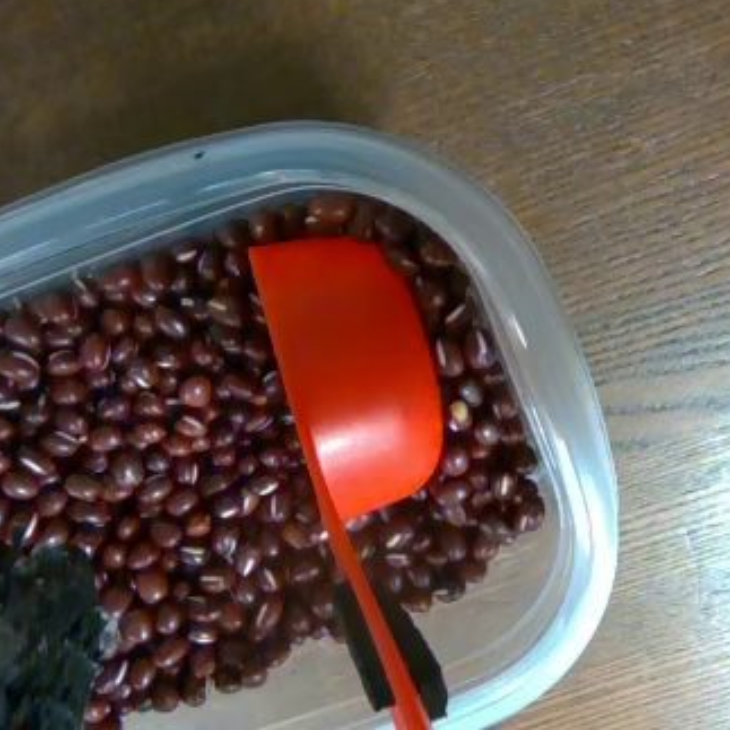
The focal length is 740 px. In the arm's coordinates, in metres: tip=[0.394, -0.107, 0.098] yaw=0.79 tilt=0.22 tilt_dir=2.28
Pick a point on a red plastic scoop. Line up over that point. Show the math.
Red plastic scoop: pixel (353, 353)
Going straight down, the gripper lands at: (455, 435)
Gap right in the image ≈ -0.020 m
Gap up in the image ≈ 0.018 m
Image right, in the arm's axes = (cos(yaw), sin(yaw)) = (cos(0.79), sin(0.79)) = (0.704, 0.710)
Image up, in the arm's axes = (-sin(yaw), cos(yaw)) = (-0.710, 0.704)
Move = gap right * image right + gap up * image up = -0.020 * (0.704, 0.710) + 0.018 * (-0.710, 0.704) = (-0.027, -0.002) m
Goal = tip + move = (0.394, -0.107) + (-0.027, -0.002) = (0.367, -0.109) m
Length of the move = sqrt((-0.027)^2 + (-0.002)^2) = 0.027 m
Lined up before the move (within 0.02 m)? 0.027 >= 0.02, so no
